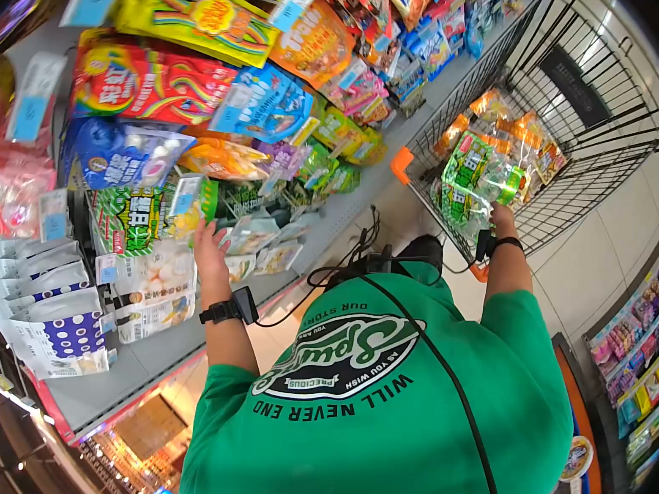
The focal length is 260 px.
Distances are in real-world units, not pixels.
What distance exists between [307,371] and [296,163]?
2.153ft

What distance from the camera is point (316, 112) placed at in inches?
28.41

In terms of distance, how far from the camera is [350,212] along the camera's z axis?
1.330 meters

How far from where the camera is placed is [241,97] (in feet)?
1.026

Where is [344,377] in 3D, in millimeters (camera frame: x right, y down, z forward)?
(18, 144, 262)

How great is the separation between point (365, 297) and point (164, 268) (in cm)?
52.9

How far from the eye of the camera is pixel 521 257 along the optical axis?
0.401 metres

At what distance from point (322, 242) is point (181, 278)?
0.859 m

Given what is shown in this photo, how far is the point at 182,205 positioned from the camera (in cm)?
39.7

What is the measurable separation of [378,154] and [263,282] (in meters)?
0.829

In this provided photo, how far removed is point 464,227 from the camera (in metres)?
0.746

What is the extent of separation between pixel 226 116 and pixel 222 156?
0.167 meters

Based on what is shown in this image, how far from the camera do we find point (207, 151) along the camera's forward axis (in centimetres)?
46.0

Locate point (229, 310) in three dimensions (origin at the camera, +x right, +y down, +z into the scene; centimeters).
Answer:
(-18.3, 11.6, 44.4)

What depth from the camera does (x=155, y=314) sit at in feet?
2.172

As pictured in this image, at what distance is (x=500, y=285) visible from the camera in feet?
1.234

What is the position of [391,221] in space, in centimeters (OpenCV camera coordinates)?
(31.9, -13.2, 131.0)
